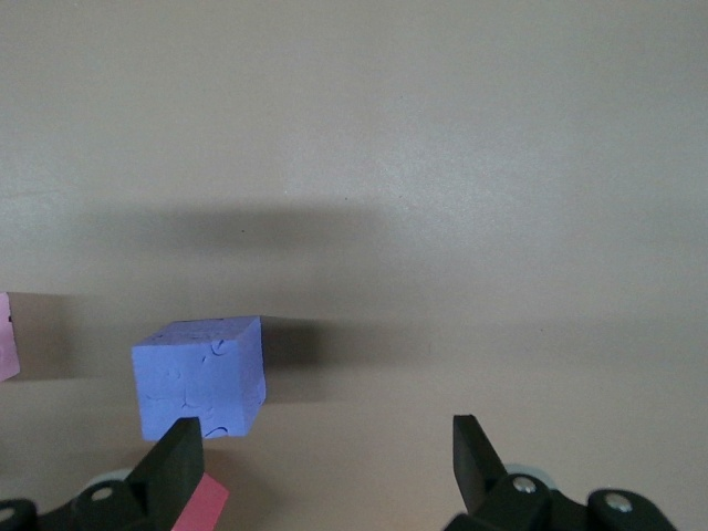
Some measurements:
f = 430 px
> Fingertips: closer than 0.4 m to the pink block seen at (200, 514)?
Yes
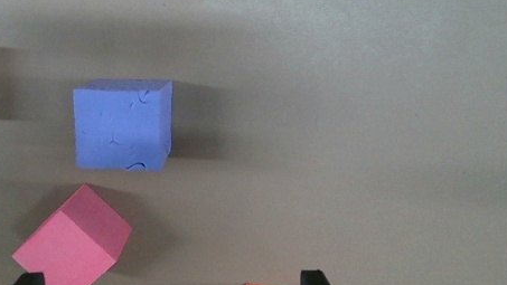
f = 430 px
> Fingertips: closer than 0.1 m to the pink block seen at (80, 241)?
No
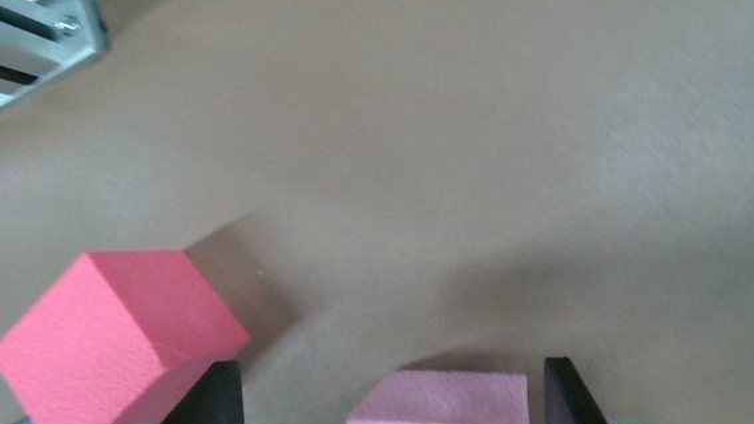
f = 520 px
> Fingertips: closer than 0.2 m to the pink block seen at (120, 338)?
Yes
